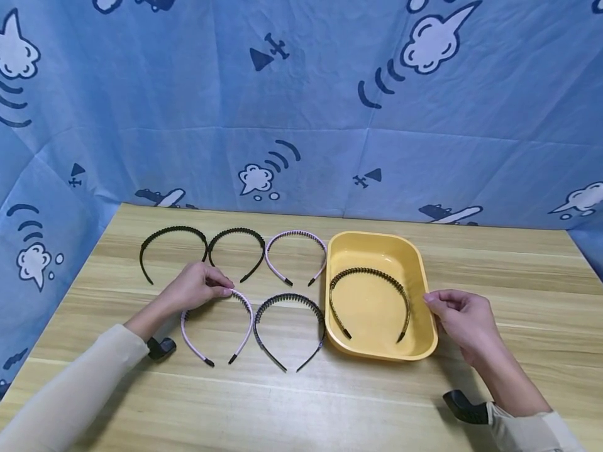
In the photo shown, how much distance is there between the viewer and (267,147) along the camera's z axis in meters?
0.558

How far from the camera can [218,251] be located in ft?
2.033

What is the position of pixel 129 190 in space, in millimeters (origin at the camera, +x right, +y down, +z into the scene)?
(-392, -89, 646)

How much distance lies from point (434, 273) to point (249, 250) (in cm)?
36.7

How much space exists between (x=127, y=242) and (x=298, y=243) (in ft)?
1.210

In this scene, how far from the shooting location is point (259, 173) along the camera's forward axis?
1.987ft

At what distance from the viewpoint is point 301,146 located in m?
0.557

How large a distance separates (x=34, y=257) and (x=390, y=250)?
2.076 feet

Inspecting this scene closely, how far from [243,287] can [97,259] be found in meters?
0.315

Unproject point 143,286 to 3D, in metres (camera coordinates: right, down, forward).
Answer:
(-0.308, 0.131, 0.554)

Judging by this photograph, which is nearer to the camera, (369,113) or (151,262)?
(369,113)

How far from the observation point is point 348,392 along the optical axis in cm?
46.7

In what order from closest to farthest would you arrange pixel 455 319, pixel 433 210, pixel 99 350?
pixel 99 350 < pixel 455 319 < pixel 433 210

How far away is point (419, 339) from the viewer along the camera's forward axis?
20.33 inches

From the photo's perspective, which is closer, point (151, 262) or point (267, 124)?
point (267, 124)

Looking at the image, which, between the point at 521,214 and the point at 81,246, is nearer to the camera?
the point at 81,246

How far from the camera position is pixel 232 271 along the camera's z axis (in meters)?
0.583

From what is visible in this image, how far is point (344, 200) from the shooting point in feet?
2.146

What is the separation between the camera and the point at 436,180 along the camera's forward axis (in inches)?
24.05

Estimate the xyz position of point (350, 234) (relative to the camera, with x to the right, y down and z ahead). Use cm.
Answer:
(9.1, 1.8, 58.6)

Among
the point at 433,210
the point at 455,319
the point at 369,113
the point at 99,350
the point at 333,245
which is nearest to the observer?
the point at 99,350

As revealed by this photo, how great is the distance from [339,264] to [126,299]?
16.40 inches

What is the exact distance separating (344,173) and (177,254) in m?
0.388
